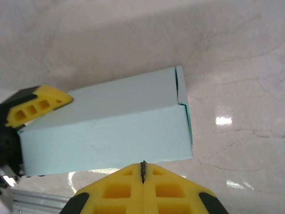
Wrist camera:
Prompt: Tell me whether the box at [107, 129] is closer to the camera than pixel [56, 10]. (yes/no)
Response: yes

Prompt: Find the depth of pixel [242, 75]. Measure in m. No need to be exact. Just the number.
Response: 0.20

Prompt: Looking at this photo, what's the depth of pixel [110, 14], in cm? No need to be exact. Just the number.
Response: 21

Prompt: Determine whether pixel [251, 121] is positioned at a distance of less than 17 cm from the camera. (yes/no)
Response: no

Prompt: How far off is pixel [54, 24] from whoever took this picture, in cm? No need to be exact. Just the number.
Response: 23

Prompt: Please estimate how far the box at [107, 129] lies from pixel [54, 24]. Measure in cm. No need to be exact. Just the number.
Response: 18

